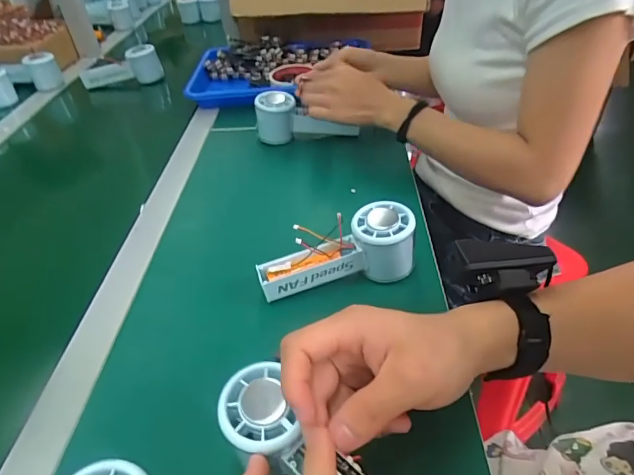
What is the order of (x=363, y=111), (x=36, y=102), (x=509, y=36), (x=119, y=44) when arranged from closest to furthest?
(x=509, y=36)
(x=363, y=111)
(x=36, y=102)
(x=119, y=44)

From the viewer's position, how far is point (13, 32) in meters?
0.89

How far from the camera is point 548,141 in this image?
18.69 inches

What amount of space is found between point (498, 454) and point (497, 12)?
1.582 feet

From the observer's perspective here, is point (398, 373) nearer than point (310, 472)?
No

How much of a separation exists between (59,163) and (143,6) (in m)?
0.57

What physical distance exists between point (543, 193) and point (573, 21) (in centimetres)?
17.2

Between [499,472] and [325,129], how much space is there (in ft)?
1.56

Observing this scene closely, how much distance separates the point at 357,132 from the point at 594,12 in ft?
1.05

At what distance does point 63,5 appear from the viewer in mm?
905

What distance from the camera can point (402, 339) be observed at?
0.25 m

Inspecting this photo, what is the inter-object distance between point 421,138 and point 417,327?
0.32 metres

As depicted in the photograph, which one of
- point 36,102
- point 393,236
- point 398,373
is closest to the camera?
point 398,373

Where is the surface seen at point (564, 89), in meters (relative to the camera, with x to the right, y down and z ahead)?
(0.253, -0.152, 0.447)

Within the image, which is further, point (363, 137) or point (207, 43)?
point (207, 43)

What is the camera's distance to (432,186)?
2.231 feet

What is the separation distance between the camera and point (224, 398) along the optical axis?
27.5 cm

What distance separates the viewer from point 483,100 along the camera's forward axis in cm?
54.4

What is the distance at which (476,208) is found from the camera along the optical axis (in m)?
0.60

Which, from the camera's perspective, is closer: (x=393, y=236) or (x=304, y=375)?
(x=304, y=375)

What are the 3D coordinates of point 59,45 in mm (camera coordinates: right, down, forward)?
(-533, -398, 904)

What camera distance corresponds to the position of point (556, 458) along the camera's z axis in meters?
0.45

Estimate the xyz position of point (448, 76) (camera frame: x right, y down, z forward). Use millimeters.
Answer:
(176, -216, 584)
